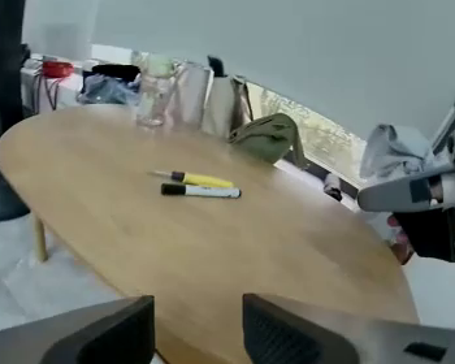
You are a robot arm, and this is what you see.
i need the depth for point (268, 104)
Measure in m. Roughly is fine. Use a full sentence. The depth at point (268, 104) is 1.04m.
How far are the screwdriver near (201, 181) and point (184, 192) from each other (m)? Roughly is fine. Use a full sentence. Going straight from the screwdriver near (201, 181) to point (184, 192) covers 0.05m.
Point (319, 152): how much farther than the screwdriver near (201, 181) (m)? Roughly is fine. Use a full sentence. Along the optical axis, point (319, 152) lies beyond the screwdriver near (201, 181) by 0.67m.
need distance point (167, 308) to point (268, 104)
Measure in m. Roughly is fine. Use a full sentence. Going straight from point (167, 308) to point (268, 104) covers 1.07m.
Does point (209, 355) lie beyond 0.1m of the camera? Reply YES or NO. YES
What's the range from the camera to point (167, 308) (m)? Roughly is fine. Use a full sentence. Point (167, 308) is at a depth of 0.16m.
Determine the distance from point (169, 91) to point (319, 152). Measure in m. Roughly is fine. Use a full sentence. The straight-line distance between point (169, 91) and point (319, 152) is 0.82m.
